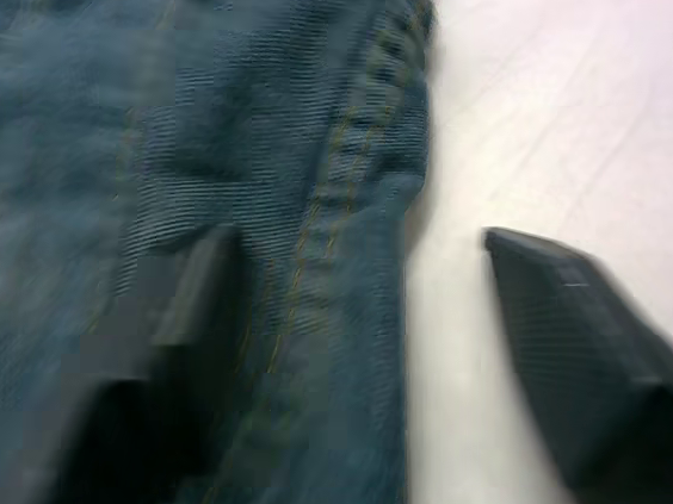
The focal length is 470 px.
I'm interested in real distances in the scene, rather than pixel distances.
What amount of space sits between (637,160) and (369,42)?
68mm

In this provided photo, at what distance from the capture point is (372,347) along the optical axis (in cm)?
8.6

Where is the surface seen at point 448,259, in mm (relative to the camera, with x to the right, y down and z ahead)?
(25, 2, 109)

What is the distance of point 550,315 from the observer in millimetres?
72

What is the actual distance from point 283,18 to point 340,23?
0.01 metres

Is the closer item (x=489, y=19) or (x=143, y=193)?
(x=143, y=193)

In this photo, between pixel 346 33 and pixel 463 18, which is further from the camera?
pixel 463 18

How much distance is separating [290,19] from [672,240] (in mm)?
93

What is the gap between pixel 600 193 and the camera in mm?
108

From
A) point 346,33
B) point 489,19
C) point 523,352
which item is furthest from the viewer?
point 489,19

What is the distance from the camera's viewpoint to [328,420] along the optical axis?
8.3 cm

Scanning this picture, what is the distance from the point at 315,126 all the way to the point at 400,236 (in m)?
0.03

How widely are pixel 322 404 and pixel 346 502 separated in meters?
0.02

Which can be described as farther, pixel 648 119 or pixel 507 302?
pixel 648 119

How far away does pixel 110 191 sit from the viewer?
92 millimetres

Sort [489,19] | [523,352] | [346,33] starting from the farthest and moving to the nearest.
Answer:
1. [489,19]
2. [346,33]
3. [523,352]

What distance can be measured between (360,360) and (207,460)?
3.1 centimetres

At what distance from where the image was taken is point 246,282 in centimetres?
9.1

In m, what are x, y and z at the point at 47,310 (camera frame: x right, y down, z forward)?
(-0.053, 0.011, 0.085)

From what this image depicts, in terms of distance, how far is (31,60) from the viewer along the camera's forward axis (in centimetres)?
10.3

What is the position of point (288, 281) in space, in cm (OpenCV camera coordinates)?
(-1.0, 0.6, 9.3)

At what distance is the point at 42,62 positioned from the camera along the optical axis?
10.2cm

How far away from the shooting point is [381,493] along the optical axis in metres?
0.08
